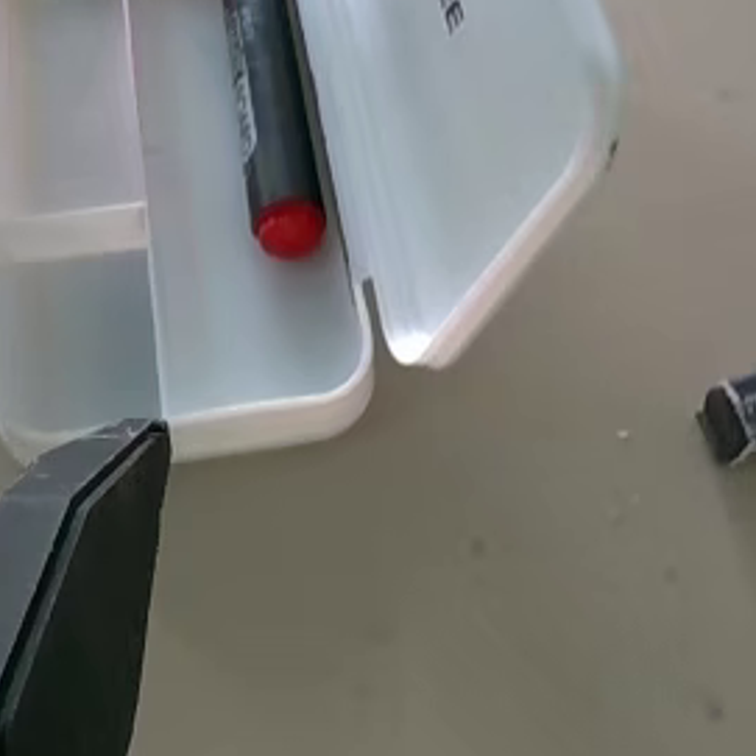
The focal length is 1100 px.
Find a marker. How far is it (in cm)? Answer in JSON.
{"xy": [288, 221], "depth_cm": 26.9}
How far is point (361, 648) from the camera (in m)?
0.233
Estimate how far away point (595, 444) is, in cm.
26.0
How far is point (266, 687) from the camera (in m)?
0.227
